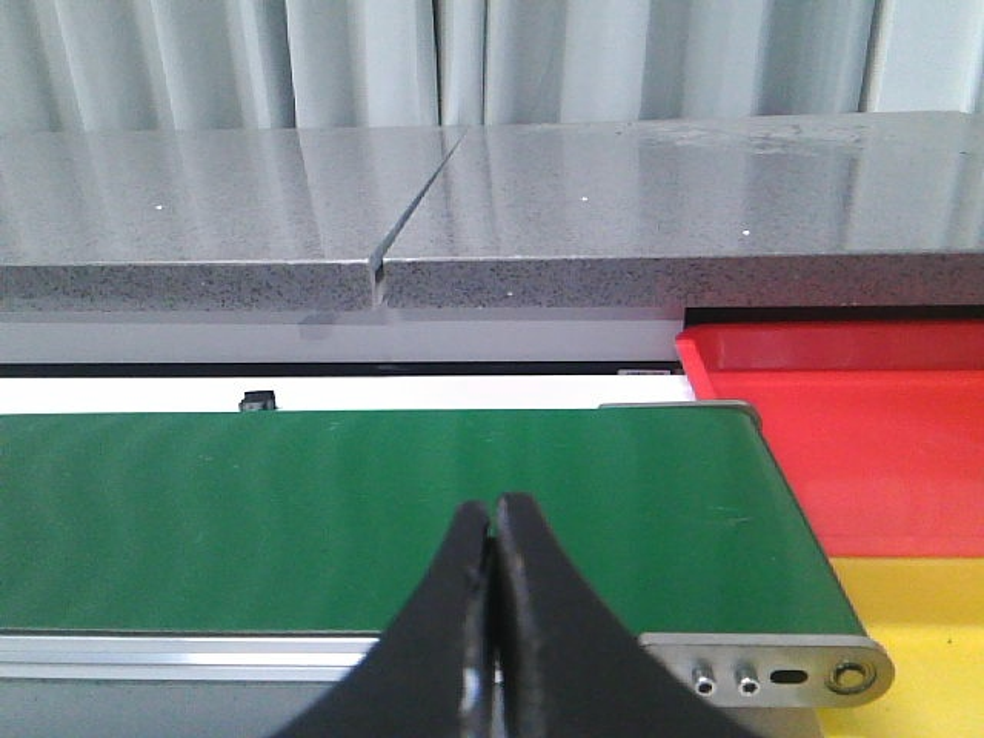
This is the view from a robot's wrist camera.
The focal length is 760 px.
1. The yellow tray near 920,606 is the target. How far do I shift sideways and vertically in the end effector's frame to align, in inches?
7.2 in to the right, 5.9 in down
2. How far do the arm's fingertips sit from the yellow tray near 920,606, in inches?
11.6 in
